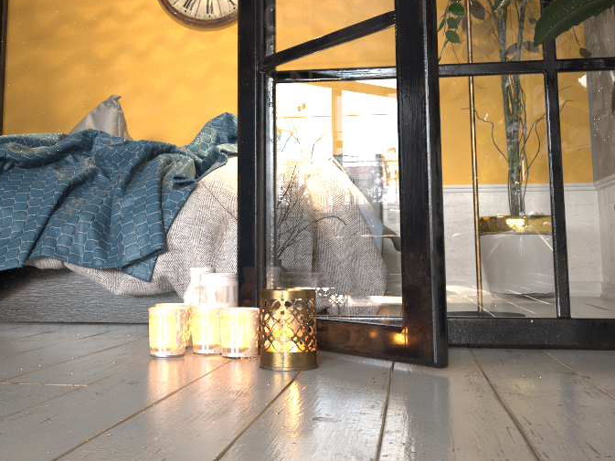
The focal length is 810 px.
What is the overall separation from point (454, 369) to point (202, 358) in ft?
1.64

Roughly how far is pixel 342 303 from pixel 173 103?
3.31 m

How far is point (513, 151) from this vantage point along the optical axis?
187 centimetres

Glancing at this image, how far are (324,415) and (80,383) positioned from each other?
1.51ft

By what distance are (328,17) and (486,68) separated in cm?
42

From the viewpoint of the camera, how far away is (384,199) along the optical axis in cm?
156

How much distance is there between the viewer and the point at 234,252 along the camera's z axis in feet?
7.48

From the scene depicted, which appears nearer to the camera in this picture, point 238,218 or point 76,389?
point 76,389

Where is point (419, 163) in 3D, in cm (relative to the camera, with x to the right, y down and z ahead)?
(20, -12, 147)

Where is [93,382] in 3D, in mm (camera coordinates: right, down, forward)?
(-347, 246, 1329)

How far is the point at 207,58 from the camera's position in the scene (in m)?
4.71

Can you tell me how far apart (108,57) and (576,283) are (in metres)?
3.64

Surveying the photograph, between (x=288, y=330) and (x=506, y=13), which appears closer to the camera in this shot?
(x=288, y=330)

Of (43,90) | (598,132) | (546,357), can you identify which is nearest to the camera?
(546,357)

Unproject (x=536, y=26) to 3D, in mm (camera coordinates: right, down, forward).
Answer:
(432, -384, 1515)

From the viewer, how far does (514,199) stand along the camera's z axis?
73.5 inches

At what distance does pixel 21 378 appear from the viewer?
4.50 feet

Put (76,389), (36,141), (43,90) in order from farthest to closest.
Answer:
(43,90) → (36,141) → (76,389)

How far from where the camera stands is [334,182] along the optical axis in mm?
1682

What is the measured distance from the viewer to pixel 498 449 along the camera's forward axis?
885 mm

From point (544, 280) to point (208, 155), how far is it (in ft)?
4.33

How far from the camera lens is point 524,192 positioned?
1.87 metres
